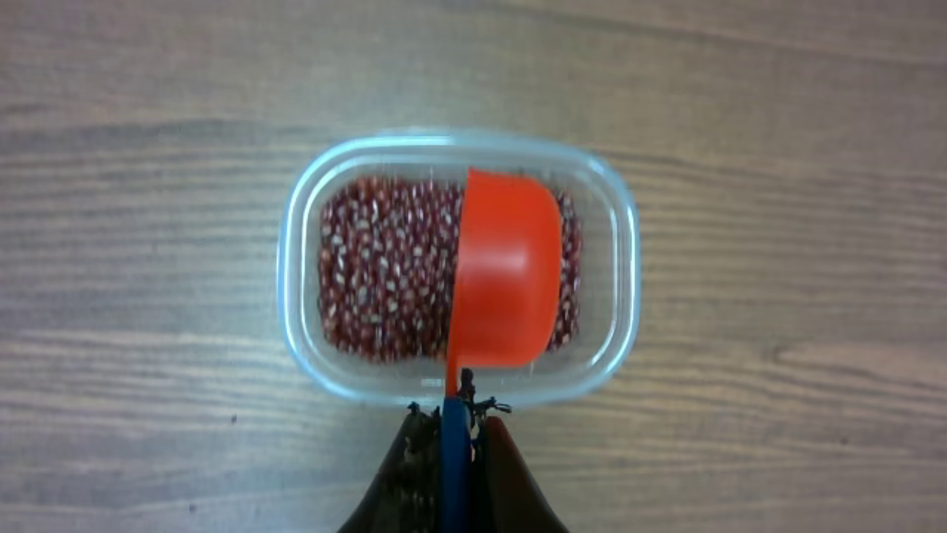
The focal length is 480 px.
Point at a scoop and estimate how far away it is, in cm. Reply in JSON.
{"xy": [511, 231], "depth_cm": 12.9}
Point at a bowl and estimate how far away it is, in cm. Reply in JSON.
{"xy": [416, 154], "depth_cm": 21.2}
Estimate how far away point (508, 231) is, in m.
0.13
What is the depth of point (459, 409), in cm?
8.8
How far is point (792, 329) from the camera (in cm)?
31.1
